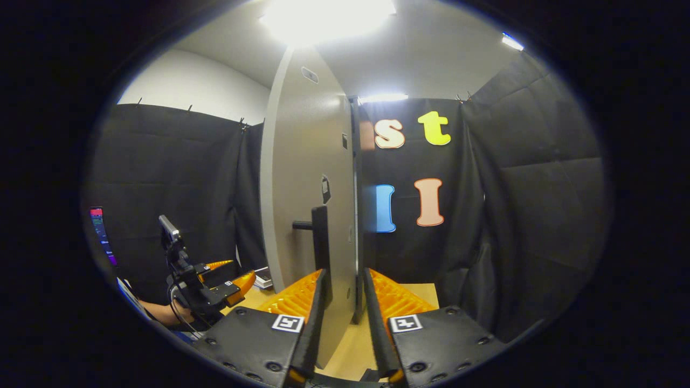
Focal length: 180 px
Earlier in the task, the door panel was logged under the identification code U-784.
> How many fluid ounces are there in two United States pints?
There are 32 fluid ounces in two United States pints.
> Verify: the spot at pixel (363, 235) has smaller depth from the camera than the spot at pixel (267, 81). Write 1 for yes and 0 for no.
1
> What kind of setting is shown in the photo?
An indoor area enclosed by black curtains.
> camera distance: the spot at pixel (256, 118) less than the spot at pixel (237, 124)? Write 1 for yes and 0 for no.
0
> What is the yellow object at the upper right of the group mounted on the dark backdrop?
A letter "t".
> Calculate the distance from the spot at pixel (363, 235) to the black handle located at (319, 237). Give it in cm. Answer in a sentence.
The distance is about 33 centimetres.
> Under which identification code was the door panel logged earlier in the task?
The door panel was logged under the identification code U-784.
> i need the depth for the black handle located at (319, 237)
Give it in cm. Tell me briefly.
16 centimetres from the camera.
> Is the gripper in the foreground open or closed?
The gripper is open, with a gap between its two fingers.
